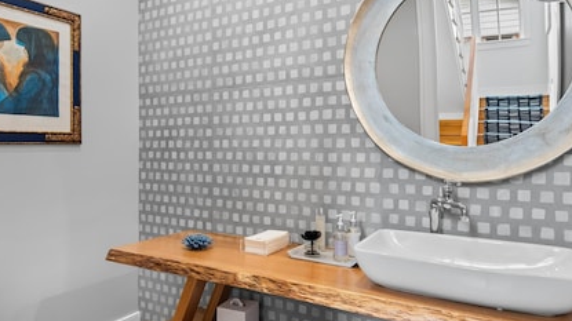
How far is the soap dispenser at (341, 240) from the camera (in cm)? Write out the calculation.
Edges: (338, 213), (341, 261)
Physical size: about 19.9 cm
Apparent size = sqrt((341 - 338)^2 + (261 - 213)^2) = 48 px
Focal length: about 450 px
Depth = focal length * physical size / apparent size = 450 * 19.9 / 48 = 186.6 cm
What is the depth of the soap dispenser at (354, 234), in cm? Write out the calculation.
Edges: (354, 211), (354, 256)
Physical size: about 18.7 cm
Apparent size = 256 - 211 = 45 px
Depth = focal length * physical size / apparent size = 450 * 18.7 / 45 = 187.0 cm
